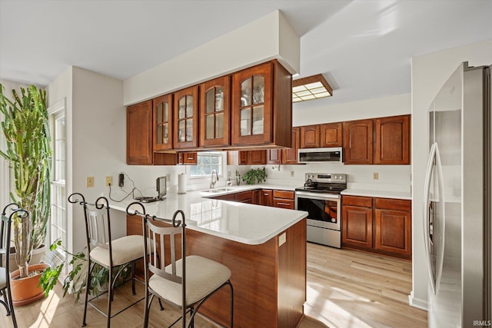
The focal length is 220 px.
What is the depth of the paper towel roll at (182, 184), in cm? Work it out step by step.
Edges: (181, 172), (182, 194)
Actual span ≈ 32.1 cm
Apparent span = √((182 - 181)² + (194 - 172)²) = 22 px
Depth = focal length × actual span / apparent span = 220 × 32.1 / 22 = 321.0 cm
